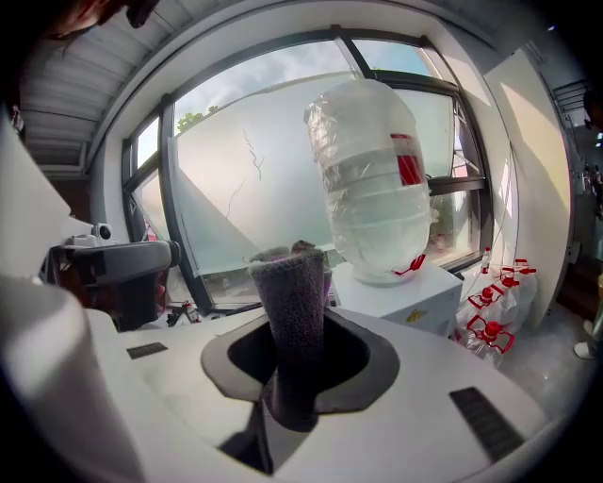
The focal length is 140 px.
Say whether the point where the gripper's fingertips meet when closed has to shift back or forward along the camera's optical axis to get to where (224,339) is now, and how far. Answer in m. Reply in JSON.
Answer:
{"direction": "back", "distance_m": 0.050}

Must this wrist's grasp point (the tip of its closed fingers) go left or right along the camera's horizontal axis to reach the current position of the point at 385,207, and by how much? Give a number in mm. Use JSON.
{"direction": "right", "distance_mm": 157}

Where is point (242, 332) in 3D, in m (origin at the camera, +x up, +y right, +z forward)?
(-0.049, -0.031, 0.063)

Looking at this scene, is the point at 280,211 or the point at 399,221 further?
the point at 280,211

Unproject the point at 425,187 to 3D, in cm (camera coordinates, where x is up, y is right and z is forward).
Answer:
(10.5, 25.2, 23.1)

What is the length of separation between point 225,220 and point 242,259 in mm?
321

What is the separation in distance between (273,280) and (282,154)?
960 mm

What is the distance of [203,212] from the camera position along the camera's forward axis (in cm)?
98.8

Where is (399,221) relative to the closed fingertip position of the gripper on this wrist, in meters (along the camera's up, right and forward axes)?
(0.085, 0.185, 0.128)

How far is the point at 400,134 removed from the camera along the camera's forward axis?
0.671ft

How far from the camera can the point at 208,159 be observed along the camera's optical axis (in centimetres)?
89.4

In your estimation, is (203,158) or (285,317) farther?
(203,158)

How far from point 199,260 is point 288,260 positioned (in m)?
1.372

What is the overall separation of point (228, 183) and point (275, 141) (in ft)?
1.425

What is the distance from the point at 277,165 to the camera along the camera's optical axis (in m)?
0.855

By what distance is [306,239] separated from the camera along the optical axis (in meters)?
0.936

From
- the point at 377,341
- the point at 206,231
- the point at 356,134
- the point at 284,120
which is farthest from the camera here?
the point at 206,231

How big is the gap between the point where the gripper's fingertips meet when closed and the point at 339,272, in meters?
0.375

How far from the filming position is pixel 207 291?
117.6 cm

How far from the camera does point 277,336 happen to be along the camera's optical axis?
2.78 inches

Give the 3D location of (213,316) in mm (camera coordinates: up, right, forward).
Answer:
(-668, -762, 1018)

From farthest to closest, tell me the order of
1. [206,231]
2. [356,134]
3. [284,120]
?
[206,231]
[284,120]
[356,134]

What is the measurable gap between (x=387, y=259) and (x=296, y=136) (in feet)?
2.969

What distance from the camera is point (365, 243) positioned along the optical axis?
270mm

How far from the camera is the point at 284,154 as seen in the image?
83.5cm

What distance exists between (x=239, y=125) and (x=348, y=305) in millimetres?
1215

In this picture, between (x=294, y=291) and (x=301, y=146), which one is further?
(x=301, y=146)
